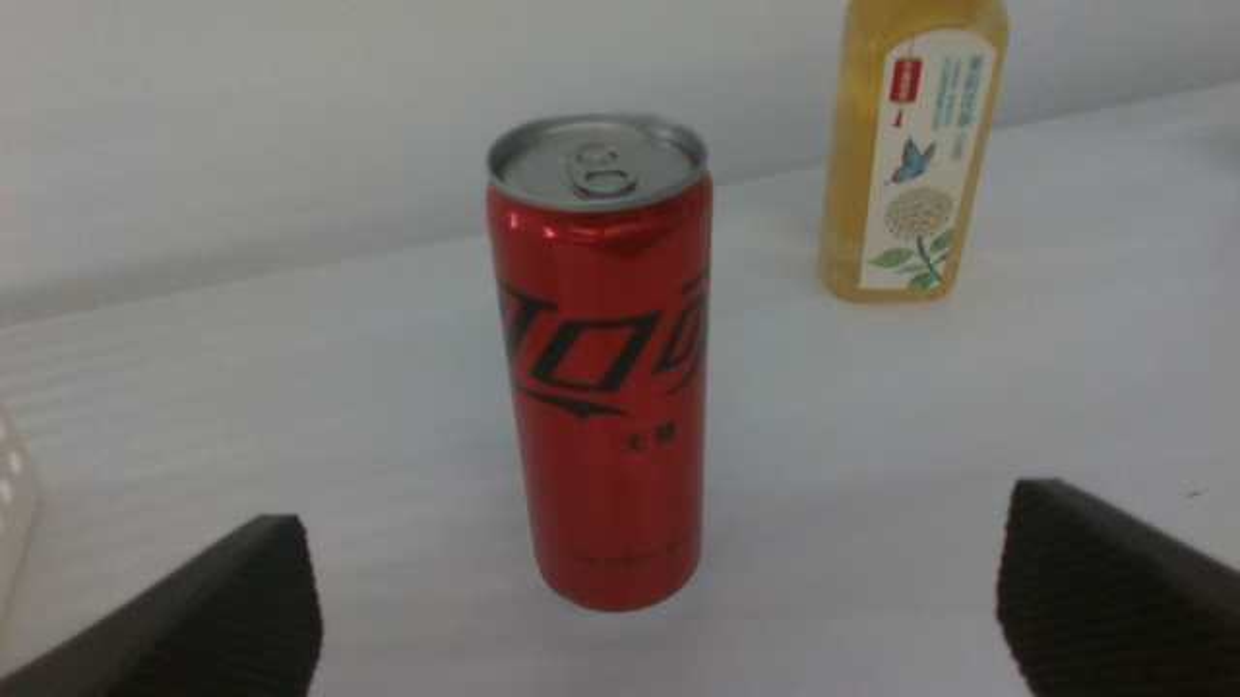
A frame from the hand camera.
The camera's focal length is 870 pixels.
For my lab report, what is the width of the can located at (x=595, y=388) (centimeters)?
5.3 centimeters.
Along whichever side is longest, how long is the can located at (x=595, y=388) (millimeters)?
148 millimeters.
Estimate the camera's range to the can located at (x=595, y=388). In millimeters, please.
221 millimeters.
